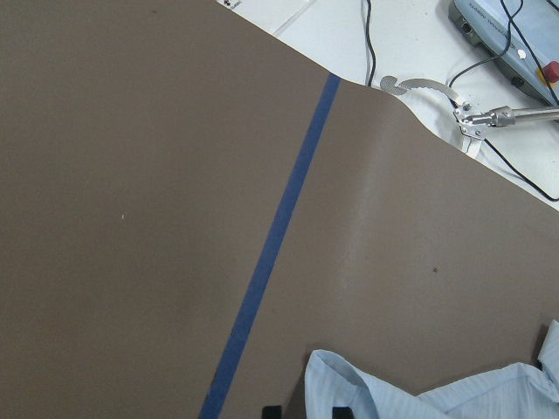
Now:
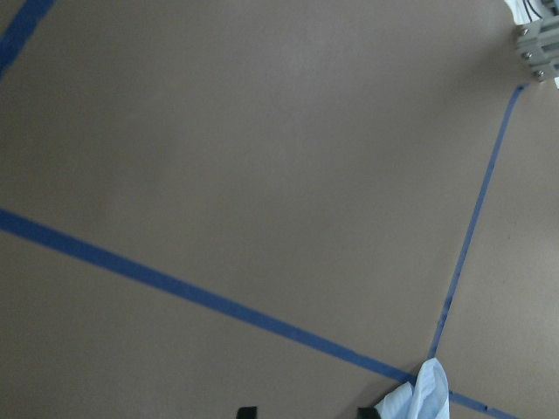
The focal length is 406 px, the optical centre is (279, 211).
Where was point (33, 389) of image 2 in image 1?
out of view
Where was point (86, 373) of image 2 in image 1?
out of view
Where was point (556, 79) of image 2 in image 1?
out of view
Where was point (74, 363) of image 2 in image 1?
out of view
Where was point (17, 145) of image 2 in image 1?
out of view
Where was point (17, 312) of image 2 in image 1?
out of view
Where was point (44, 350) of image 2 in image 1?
out of view
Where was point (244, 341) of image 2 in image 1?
out of view
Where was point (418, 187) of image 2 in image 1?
out of view
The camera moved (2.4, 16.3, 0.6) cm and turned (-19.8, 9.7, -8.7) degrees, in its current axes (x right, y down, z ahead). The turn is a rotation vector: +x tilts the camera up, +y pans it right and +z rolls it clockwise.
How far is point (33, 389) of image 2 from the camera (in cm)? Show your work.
In image 1: out of view, so can't triangulate
Estimated depth: about 20.7 cm
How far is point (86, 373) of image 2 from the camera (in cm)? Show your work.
In image 1: out of view, so can't triangulate
Estimated depth: about 22.0 cm
